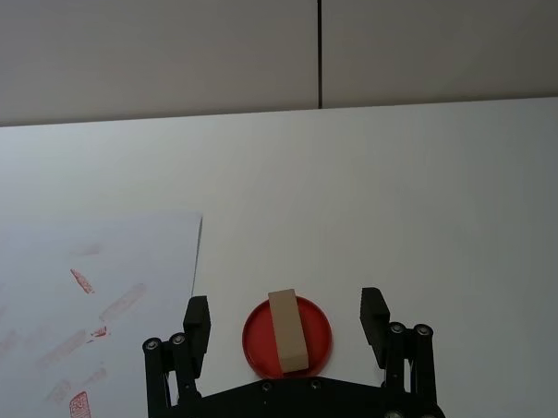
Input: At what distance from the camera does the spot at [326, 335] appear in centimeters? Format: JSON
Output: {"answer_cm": 26.5}
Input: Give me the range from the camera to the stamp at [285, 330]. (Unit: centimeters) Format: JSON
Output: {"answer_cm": 23.6}
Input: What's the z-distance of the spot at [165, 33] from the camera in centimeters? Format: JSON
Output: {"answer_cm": 39.6}
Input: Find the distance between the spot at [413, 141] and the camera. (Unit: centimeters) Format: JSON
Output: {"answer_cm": 40.5}
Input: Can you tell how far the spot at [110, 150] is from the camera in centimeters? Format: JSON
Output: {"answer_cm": 43.3}
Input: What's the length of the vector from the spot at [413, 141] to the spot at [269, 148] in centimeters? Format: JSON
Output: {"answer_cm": 16.1}
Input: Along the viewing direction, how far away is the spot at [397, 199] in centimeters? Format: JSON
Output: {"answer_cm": 35.5}
